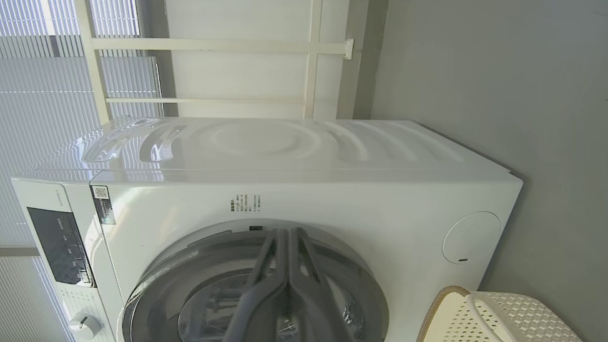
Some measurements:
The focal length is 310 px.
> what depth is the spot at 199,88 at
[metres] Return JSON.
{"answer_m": 1.030}
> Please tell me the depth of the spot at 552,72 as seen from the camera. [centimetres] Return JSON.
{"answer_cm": 35.8}
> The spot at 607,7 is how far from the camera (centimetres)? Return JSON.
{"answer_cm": 29.9}
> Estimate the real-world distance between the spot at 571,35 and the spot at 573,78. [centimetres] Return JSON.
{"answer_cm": 4.5}
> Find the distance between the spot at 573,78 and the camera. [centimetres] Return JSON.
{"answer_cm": 33.3}
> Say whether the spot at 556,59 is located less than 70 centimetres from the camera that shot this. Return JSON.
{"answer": true}
